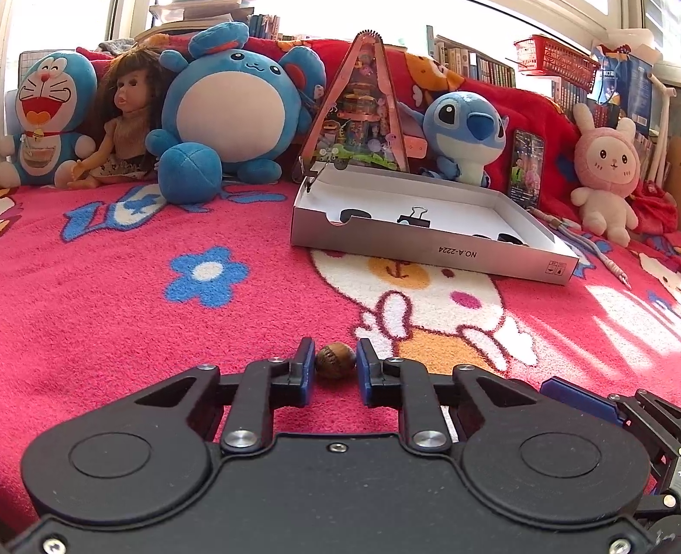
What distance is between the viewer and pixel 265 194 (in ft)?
1.27

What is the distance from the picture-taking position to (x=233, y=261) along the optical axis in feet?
0.81

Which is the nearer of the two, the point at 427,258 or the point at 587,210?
the point at 427,258

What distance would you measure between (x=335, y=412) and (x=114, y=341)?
0.13m

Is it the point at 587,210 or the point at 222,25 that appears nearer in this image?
the point at 222,25

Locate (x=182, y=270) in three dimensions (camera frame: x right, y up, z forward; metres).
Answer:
(-0.119, 0.004, 0.222)

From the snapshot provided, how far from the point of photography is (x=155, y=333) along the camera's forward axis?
16.4 centimetres

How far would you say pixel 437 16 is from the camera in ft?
1.92

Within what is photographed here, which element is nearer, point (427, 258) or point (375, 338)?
point (375, 338)

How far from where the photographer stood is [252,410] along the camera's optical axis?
0.235 ft

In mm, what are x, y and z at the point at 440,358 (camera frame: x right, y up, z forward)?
(60, -49, 182)

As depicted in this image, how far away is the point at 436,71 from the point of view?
48.2 cm

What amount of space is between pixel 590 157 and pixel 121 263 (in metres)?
0.78

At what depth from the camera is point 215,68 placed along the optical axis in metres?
0.34

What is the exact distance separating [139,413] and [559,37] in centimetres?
109.5

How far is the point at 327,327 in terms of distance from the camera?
197mm

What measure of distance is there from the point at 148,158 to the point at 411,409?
49.4 cm

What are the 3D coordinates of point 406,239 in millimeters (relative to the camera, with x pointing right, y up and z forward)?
(57, 32, 271)

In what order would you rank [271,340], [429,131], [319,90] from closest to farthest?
[271,340]
[319,90]
[429,131]

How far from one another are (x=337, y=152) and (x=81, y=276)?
38.1cm

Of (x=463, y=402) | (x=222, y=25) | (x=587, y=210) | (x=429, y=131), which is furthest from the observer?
(x=587, y=210)

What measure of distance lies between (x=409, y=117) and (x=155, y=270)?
0.45 m

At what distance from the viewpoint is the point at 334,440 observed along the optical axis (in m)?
0.06
